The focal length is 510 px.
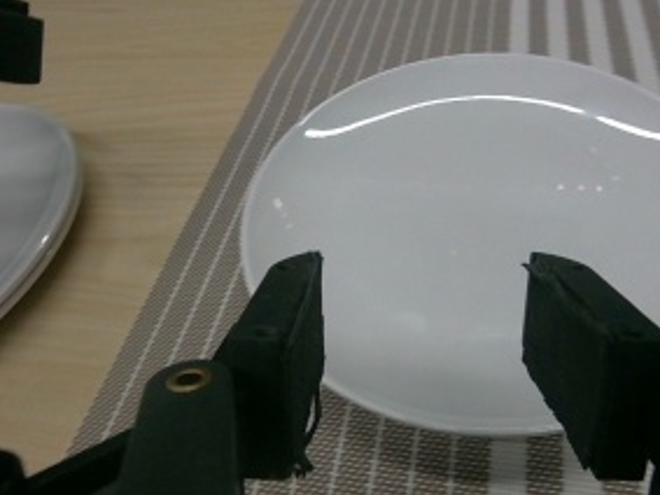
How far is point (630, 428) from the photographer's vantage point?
0.217ft

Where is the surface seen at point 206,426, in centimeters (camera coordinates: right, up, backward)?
(-1.4, -2.0, -5.9)

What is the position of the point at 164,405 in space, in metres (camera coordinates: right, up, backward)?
(-0.020, -0.019, -0.063)

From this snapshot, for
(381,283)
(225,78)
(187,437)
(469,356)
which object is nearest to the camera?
(187,437)

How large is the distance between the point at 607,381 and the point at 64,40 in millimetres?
457

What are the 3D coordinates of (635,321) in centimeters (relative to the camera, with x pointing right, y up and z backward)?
(4.3, -1.0, -6.7)

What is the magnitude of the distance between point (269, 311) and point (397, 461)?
0.111 m

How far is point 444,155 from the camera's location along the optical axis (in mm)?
250

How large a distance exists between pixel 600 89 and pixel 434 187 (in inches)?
3.97

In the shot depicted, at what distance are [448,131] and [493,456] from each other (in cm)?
16.3

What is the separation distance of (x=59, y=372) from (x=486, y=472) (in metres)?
0.172

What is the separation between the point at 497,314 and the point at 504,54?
0.495 feet

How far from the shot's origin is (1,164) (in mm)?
310

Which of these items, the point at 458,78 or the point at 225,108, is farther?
the point at 225,108

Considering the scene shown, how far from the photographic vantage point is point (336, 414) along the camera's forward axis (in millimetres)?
179

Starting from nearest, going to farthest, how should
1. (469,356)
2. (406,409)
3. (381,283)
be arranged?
(406,409) → (469,356) → (381,283)

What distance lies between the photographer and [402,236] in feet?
0.733

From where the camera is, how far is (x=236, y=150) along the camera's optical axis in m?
0.285

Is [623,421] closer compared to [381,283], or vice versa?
[623,421]

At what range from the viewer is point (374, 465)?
0.165m

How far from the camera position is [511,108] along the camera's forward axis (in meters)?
0.262

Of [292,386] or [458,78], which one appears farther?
[458,78]

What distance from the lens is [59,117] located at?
0.342m
